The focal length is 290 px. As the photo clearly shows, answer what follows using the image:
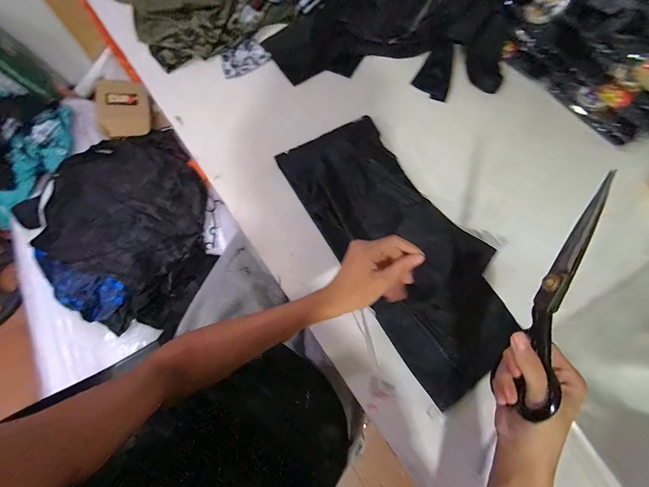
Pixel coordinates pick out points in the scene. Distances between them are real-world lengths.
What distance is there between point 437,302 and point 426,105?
444 millimetres

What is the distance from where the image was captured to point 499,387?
29.5 cm

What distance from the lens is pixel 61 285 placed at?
1.106 metres

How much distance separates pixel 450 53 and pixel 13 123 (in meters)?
1.724

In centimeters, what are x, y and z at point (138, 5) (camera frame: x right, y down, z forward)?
(-43.5, -55.6, 66.9)

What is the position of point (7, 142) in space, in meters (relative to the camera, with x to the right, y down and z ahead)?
(-1.359, -0.434, 1.229)

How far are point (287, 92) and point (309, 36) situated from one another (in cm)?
15.9

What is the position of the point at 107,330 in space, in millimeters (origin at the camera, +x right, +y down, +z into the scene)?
(-800, 321, 1059)

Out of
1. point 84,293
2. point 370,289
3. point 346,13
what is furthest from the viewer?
point 84,293

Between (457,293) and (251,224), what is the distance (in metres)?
0.383

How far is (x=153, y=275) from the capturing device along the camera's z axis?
44.43 inches

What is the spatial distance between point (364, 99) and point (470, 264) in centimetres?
42.8

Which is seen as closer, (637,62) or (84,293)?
(637,62)

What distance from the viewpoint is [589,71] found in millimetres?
582

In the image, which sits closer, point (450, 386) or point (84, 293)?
point (450, 386)

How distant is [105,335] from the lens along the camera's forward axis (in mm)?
1050

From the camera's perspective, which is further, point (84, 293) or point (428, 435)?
point (84, 293)

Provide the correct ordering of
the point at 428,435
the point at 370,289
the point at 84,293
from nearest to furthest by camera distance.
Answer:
the point at 370,289 < the point at 428,435 < the point at 84,293

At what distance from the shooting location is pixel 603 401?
54.4cm

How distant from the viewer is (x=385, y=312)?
1.645 ft

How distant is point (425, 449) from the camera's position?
0.419 m

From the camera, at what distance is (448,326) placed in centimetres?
46.2

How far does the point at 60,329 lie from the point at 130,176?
0.643 meters
